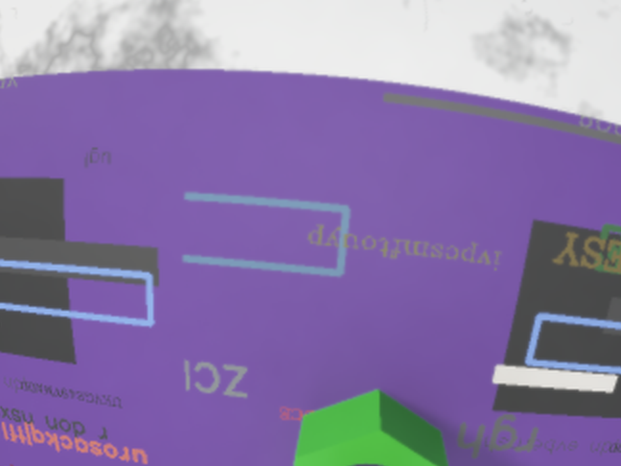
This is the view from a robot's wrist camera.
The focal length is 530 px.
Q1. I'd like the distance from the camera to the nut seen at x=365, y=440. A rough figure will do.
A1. 10 centimeters

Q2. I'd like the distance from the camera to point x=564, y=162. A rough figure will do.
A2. 10 centimeters

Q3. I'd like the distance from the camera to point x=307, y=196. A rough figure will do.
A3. 10 centimeters

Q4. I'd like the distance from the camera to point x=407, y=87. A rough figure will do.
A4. 10 centimeters

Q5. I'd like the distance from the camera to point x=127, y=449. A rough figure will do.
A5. 12 centimeters

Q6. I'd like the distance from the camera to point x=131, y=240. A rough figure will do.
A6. 11 centimeters

